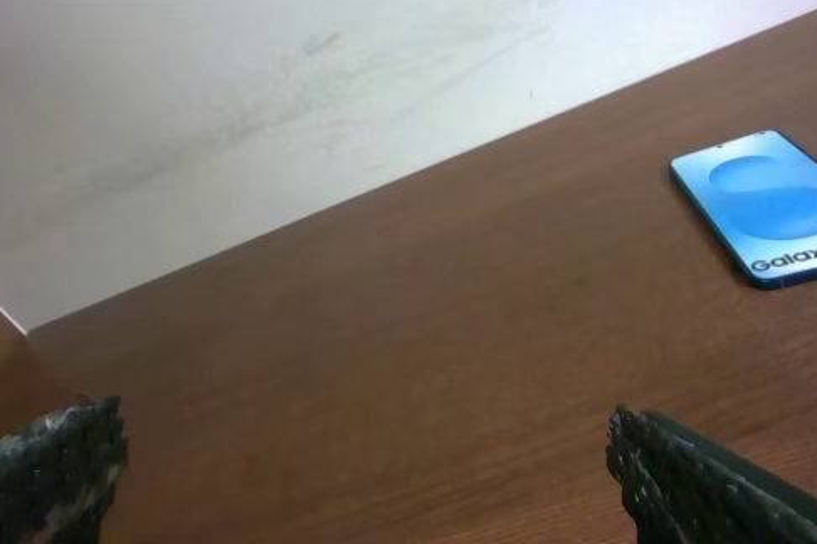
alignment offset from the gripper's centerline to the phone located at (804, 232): right: 24.6 cm / down: 5.9 cm
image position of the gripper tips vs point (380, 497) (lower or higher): higher
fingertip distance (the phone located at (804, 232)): 32.9 cm
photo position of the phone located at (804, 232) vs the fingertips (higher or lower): higher
